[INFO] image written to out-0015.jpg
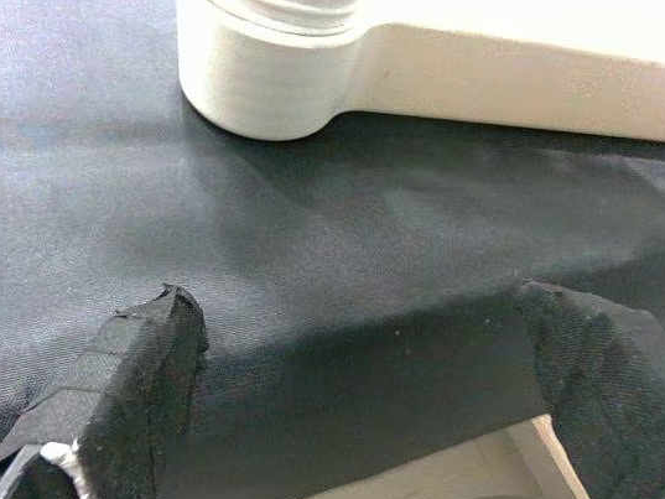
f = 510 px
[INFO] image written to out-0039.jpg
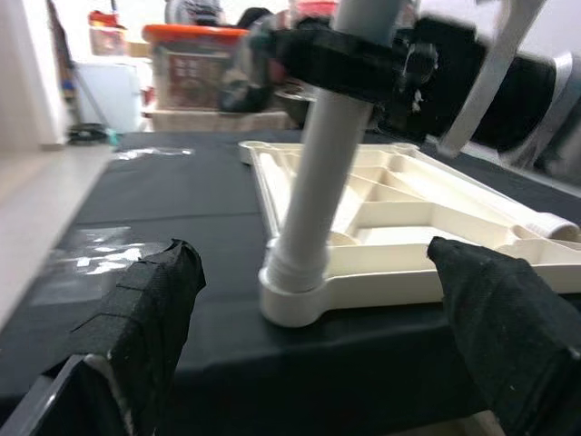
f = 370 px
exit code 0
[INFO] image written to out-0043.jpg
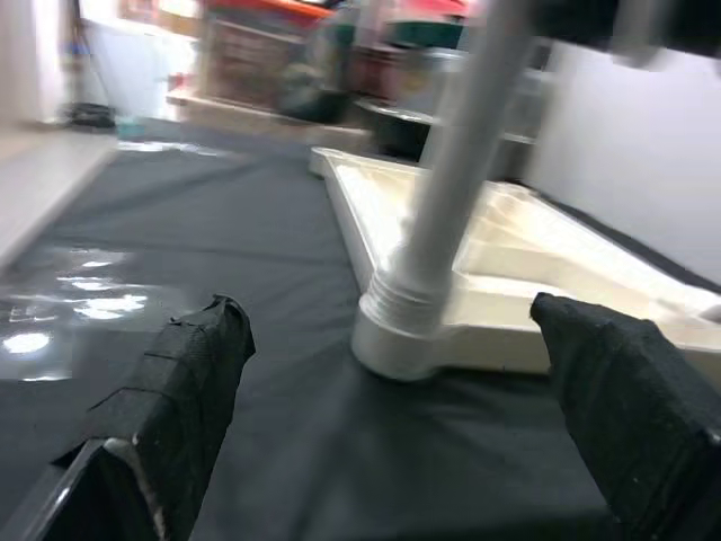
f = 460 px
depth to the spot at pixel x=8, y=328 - 27.3 cm.
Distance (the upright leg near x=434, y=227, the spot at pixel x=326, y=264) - 20.1 cm.
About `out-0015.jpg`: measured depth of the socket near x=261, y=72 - 13.3 cm.
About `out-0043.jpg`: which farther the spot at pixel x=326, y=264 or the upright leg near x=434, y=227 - The spot at pixel x=326, y=264.
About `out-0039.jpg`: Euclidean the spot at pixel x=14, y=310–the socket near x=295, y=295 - 25.3 cm.
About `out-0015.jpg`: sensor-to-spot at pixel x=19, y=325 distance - 10.9 cm.
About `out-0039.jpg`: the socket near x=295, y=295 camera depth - 29.1 cm.
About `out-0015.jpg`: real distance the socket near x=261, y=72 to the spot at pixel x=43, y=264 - 7.3 cm.
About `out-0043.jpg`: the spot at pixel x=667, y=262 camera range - 74.6 cm.
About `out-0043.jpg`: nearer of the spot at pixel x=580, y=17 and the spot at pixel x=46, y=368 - The spot at pixel x=580, y=17.
